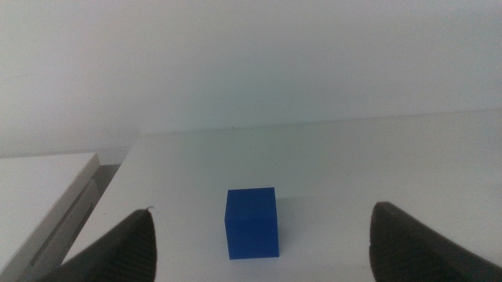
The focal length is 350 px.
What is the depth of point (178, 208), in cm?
44.2
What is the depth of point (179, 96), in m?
0.609
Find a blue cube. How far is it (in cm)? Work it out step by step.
Pixel: (252, 211)
Edges: (249, 188), (253, 257)
Span in pixels = √((253 − 249)² + (257 − 188)²) = 69 px
Actual span ≈ 6.9 cm
Depth = focal length × actual span ÷ span in pixels = 350 × 6.9 ÷ 69 = 35.0 cm
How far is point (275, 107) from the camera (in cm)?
61.9
